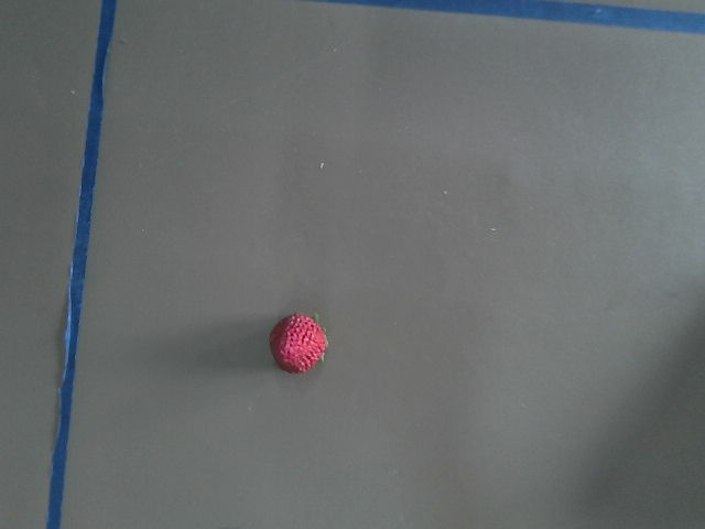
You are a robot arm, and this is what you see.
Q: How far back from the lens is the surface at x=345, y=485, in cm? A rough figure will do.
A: 30 cm
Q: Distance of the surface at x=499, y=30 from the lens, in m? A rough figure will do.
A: 0.27 m
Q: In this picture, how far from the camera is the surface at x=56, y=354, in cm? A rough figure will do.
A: 32 cm
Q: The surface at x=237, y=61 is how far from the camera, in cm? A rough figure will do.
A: 29 cm
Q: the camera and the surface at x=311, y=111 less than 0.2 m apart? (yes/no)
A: no
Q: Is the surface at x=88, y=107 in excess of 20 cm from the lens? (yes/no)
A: yes
